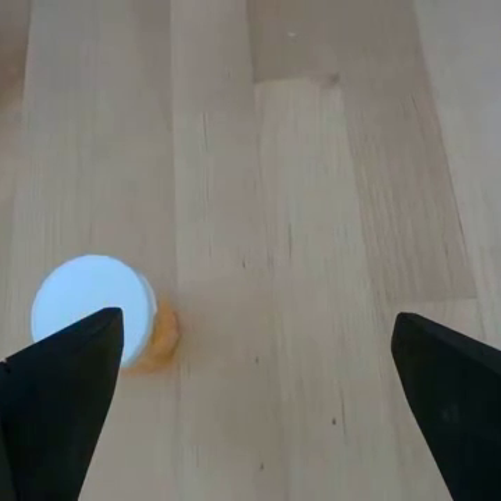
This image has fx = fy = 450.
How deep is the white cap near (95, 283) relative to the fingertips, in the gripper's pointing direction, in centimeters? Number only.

5.6

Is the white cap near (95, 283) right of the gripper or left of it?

left

